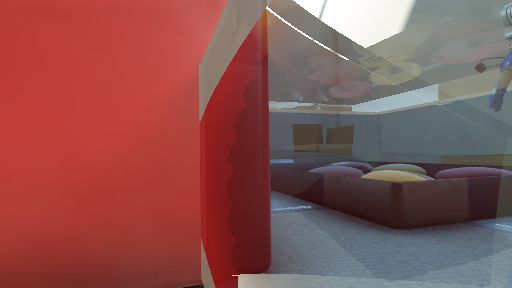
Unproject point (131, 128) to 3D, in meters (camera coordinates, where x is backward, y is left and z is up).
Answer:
(-0.133, 0.057, 0.007)

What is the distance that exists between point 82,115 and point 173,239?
0.228 ft

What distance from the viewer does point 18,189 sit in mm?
118

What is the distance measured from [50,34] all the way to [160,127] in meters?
0.060

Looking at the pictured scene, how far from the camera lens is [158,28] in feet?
0.453

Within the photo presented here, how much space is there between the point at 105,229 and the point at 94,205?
12 mm

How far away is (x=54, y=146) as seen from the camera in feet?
0.403

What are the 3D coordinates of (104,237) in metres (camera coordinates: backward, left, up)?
(-0.128, 0.067, -0.041)

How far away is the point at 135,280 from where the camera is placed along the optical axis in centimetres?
13.1

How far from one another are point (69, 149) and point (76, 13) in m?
0.060

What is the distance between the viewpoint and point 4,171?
11.7 centimetres

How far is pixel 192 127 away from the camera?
0.464 feet

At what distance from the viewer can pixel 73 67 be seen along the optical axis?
4.97 inches

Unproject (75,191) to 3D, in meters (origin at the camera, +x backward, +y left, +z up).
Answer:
(-0.125, 0.078, -0.021)

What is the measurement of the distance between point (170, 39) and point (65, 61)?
0.046 m

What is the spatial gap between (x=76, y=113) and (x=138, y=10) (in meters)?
0.055

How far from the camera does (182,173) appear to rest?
139 mm

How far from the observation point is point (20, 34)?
0.395 feet
